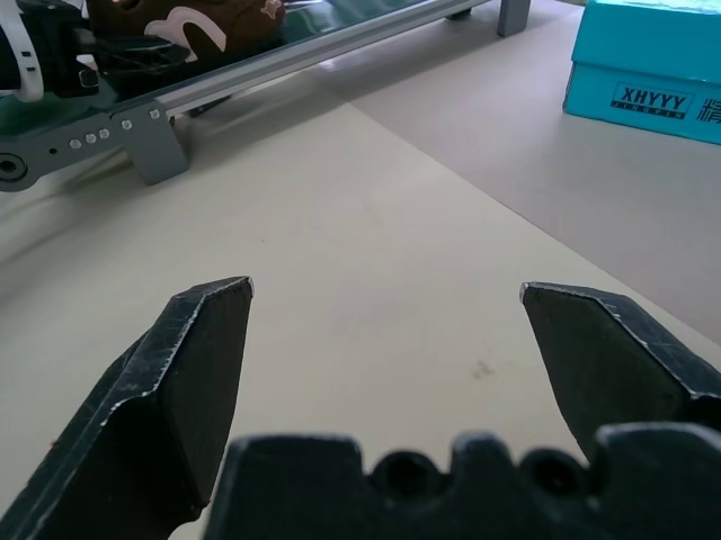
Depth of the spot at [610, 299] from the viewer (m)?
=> 0.077
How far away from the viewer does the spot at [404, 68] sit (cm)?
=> 50.9
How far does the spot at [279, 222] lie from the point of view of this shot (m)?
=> 0.335
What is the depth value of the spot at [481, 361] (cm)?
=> 23.5
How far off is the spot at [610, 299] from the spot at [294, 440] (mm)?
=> 59
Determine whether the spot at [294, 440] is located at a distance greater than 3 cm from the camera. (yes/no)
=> Yes.
